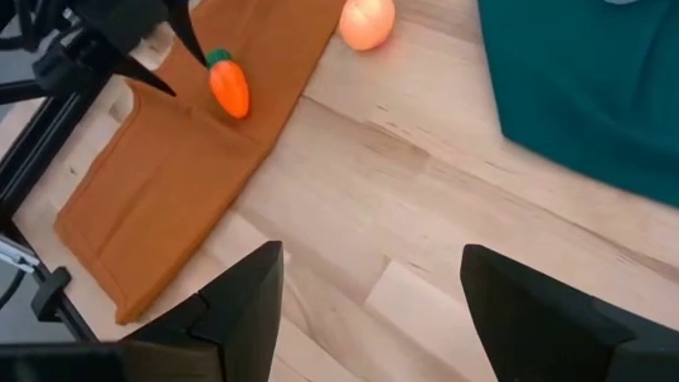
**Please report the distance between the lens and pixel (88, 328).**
Pixel (88, 328) is at a depth of 44.0 cm.

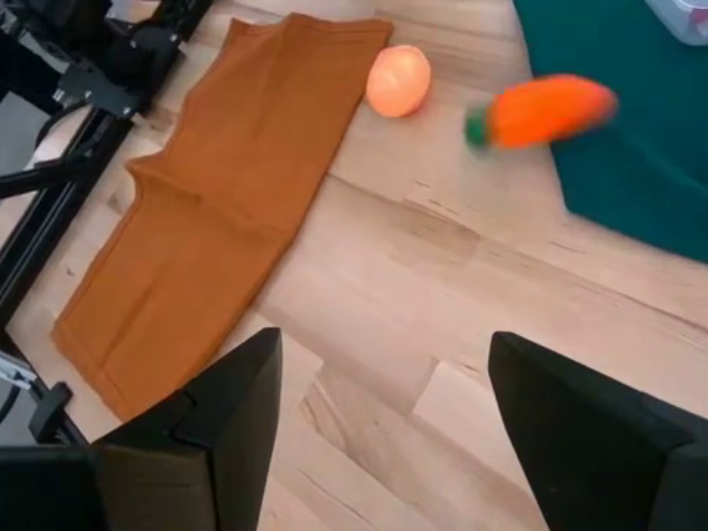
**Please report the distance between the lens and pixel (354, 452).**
Pixel (354, 452) is at a depth of 33.8 cm.

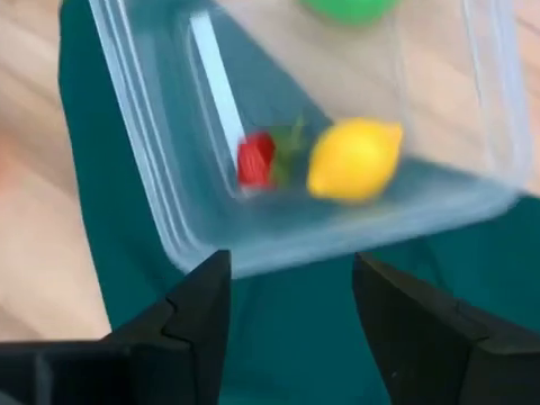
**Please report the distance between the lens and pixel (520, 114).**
Pixel (520, 114) is at a depth of 22.0 cm.

